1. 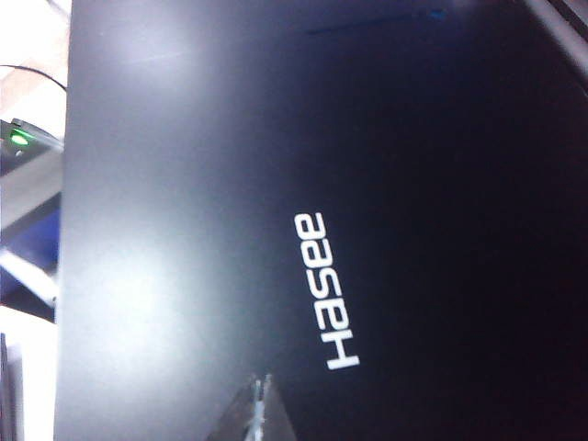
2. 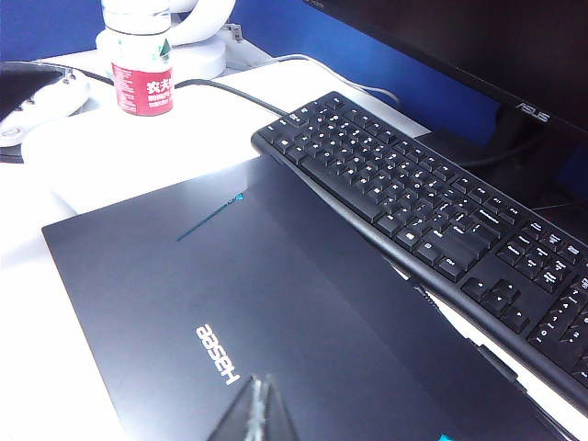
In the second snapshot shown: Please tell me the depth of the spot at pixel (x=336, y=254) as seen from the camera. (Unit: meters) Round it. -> 0.37m
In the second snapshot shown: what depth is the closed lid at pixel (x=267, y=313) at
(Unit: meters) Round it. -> 0.32m
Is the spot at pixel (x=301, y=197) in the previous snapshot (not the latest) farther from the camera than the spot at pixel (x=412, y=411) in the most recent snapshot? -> no
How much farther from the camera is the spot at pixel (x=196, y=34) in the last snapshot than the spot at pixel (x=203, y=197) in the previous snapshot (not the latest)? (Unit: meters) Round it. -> 0.49m
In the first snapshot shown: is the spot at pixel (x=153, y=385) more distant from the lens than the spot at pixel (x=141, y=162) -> no
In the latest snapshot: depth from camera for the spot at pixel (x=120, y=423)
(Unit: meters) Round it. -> 0.26m
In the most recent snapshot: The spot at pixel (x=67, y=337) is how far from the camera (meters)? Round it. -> 0.31m
